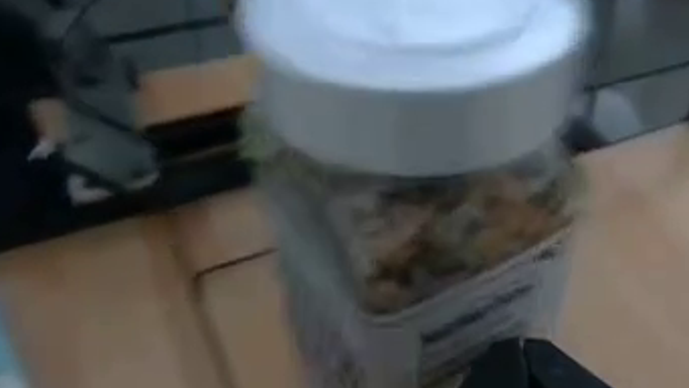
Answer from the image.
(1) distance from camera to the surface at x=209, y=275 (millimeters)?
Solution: roughly 412mm
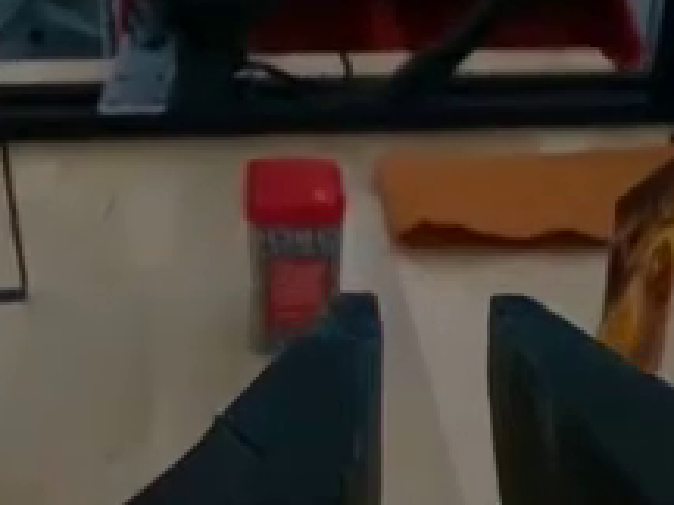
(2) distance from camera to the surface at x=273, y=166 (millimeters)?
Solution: roughly 493mm
